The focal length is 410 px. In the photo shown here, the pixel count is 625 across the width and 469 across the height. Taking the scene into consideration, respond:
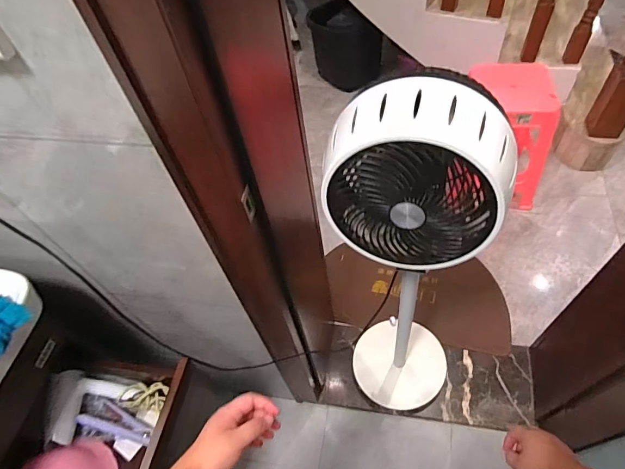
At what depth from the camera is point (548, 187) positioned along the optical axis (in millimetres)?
1732

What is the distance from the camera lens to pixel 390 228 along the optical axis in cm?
59.4

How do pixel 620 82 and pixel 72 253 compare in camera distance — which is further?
pixel 620 82

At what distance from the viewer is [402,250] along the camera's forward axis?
604mm

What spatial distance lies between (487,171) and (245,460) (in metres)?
1.16

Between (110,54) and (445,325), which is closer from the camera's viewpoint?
(110,54)

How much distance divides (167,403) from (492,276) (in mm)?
1204

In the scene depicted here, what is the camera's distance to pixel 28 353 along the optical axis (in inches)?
28.11

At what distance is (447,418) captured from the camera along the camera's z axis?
1227mm

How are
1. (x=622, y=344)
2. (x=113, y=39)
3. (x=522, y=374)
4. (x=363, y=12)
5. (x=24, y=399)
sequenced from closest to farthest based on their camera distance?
1. (x=113, y=39)
2. (x=24, y=399)
3. (x=622, y=344)
4. (x=522, y=374)
5. (x=363, y=12)

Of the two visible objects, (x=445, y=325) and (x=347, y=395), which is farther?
(x=445, y=325)

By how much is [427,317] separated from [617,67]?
1.20m

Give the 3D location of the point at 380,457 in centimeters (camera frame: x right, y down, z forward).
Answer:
(21.1, 68.6, 117.8)

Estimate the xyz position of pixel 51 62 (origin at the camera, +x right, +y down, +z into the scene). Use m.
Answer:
(-0.241, -0.158, 0.415)

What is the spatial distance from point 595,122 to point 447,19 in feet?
2.41

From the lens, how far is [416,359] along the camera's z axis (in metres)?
1.29

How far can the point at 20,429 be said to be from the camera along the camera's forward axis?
2.379 ft

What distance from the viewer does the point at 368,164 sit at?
505 millimetres

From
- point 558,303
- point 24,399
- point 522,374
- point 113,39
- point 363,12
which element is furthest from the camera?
point 363,12

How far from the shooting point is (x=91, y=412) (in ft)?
2.92

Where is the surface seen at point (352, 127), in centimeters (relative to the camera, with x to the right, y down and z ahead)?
(5.1, -12.7, 50.6)

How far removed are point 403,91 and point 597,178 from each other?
167.7cm

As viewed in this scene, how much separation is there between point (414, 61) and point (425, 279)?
107.4 centimetres
